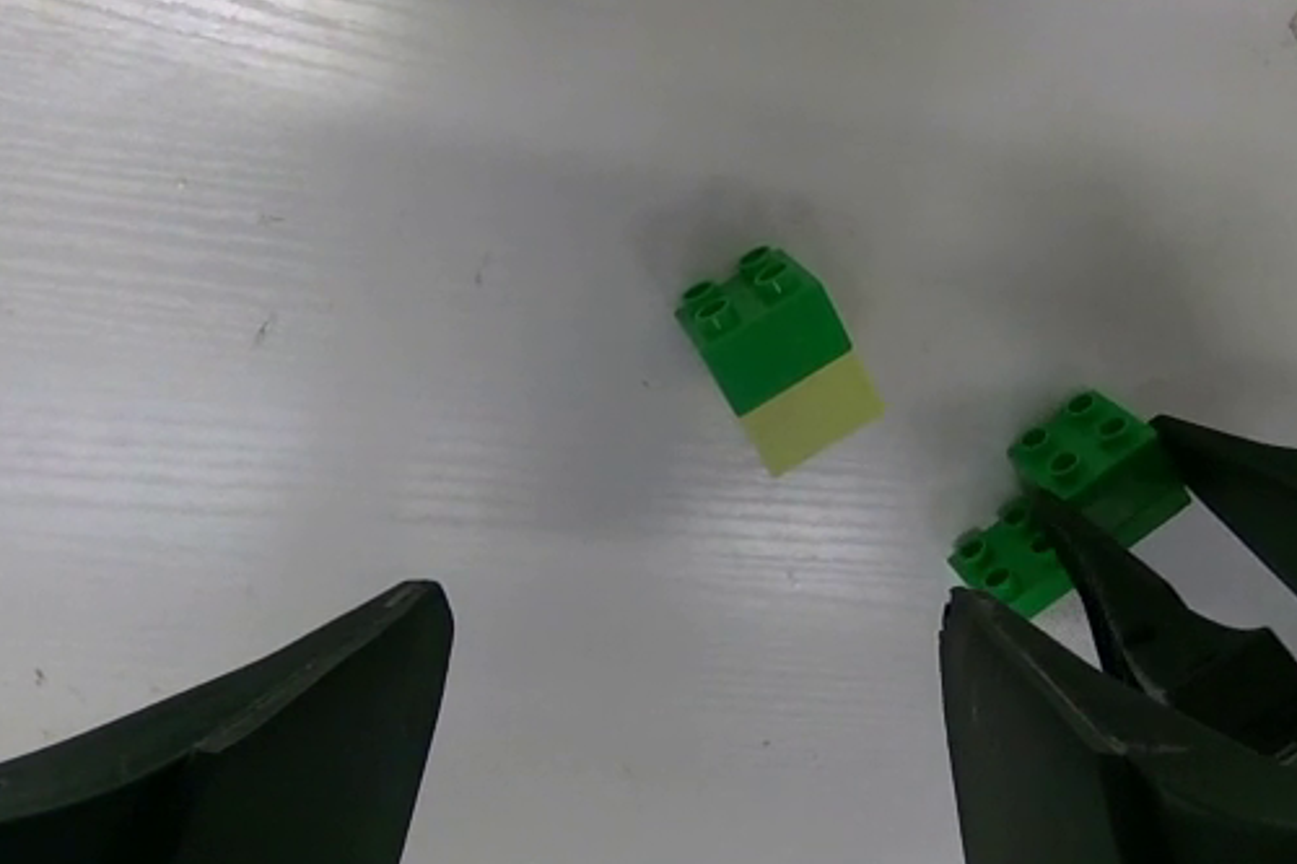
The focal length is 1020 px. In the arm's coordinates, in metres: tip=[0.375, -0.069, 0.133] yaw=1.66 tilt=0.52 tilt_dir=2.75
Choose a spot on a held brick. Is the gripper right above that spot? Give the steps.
Held brick: at (1088, 457)
Where the gripper would land: (573, 369)
Offset right in the image ~ 0.134 m
Offset up in the image ~ -0.027 m
Image right, in the arm's axes = (cos(yaw), sin(yaw)) = (cos(1.66), sin(1.66)) = (-0.089, 0.996)
Image up, in the arm's axes = (-sin(yaw), cos(yaw)) = (-0.996, -0.089)
Move = offset right * image right + offset up * image up = 0.134 * (-0.089, 0.996) + (-0.027) * (-0.996, -0.089) = (0.015, 0.136) m
Target = tip + move = (0.375, -0.069) + (0.015, 0.136) = (0.390, 0.067) m
Distance to move = sqrt(0.015**2 + 0.136**2) = 0.137 m
Lined up (within 0.02 m)? 0.137 >= 0.02, so no
